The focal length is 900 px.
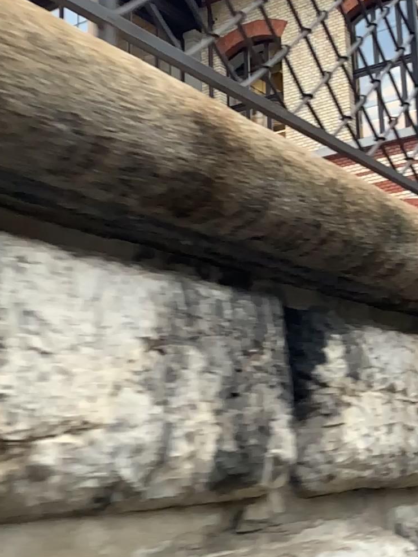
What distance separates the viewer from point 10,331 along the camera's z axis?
1.05 meters

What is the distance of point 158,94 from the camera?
1.14m

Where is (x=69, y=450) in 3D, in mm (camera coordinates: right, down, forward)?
(-165, 204, 1105)

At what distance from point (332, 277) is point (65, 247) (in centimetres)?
66

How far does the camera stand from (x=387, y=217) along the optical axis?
169cm

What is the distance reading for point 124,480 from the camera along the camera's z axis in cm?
120

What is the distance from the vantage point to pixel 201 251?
1.49 m

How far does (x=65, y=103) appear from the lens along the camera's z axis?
1.01 metres

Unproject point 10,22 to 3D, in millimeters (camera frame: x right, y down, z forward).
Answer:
(-209, -269, 933)

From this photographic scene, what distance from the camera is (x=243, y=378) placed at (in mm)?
1437

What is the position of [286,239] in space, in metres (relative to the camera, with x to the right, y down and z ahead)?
(0.13, -0.07, 1.49)

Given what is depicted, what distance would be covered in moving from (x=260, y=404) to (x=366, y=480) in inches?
16.0

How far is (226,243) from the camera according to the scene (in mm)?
1469

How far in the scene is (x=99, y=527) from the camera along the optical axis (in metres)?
1.22
